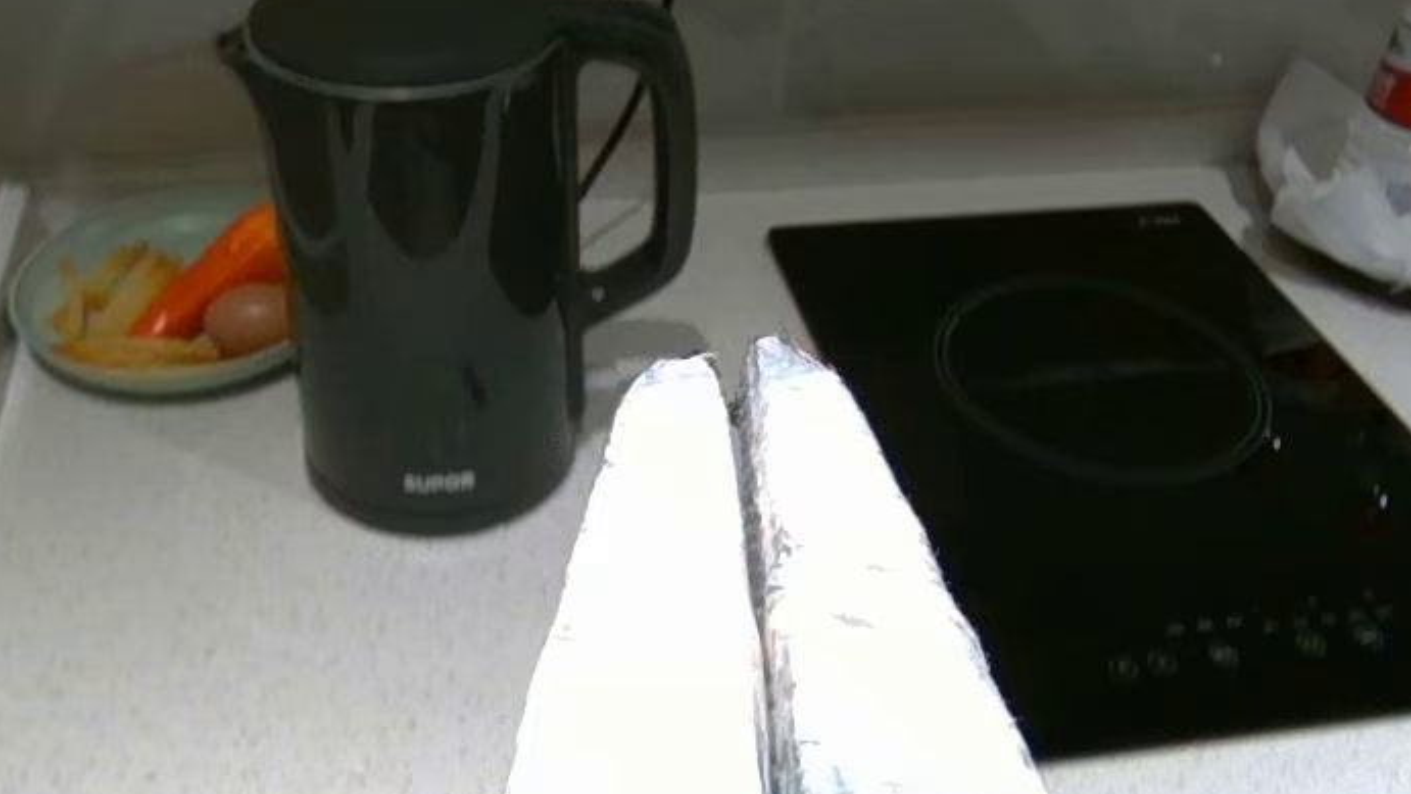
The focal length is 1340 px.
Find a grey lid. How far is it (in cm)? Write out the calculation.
Location: (395, 23)
Endpoints: (248, 21), (556, 21)
Size in the image = 556 - 248 = 308 px
Actual size: about 12.7 cm
Distance = focal length * actual size / size in the image = 1340 * 12.7 / 308 = 55.3 cm
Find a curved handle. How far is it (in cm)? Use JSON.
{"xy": [621, 33], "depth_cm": 56.1}
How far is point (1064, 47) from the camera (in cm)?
90.1
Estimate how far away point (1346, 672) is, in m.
0.607
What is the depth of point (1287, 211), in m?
0.849
